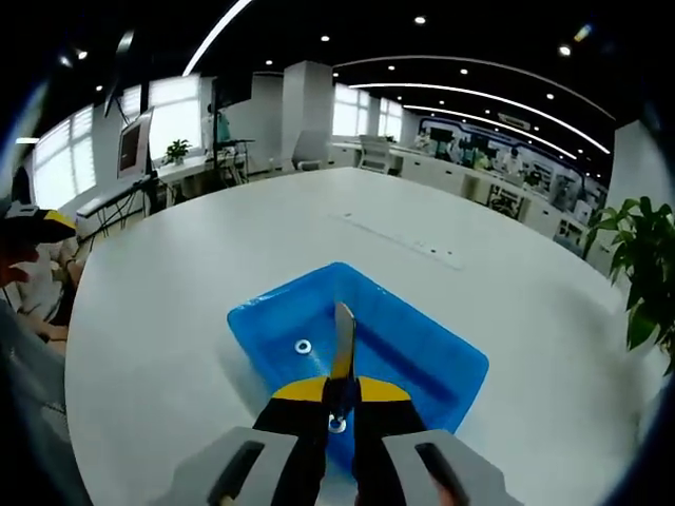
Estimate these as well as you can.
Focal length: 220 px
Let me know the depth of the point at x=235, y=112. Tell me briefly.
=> In camera coordinates, the point at x=235, y=112 has a depth of 2.941 m.
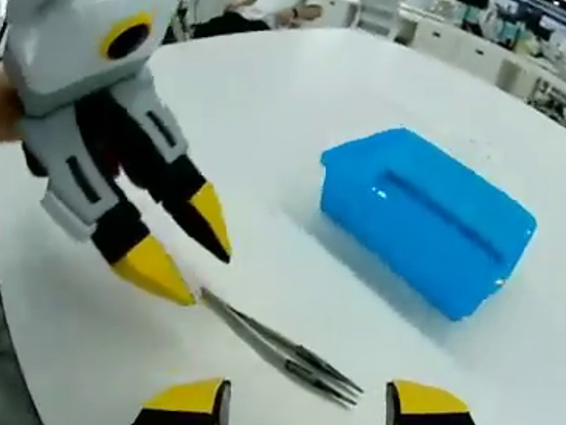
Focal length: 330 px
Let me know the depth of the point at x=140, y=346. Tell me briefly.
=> In camera coordinates, the point at x=140, y=346 has a depth of 0.175 m.
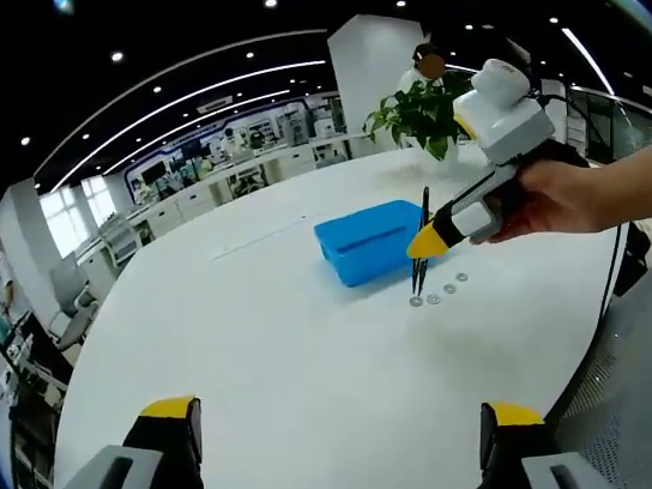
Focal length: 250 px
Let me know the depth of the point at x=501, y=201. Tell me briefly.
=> In camera coordinates, the point at x=501, y=201 has a depth of 0.168 m.
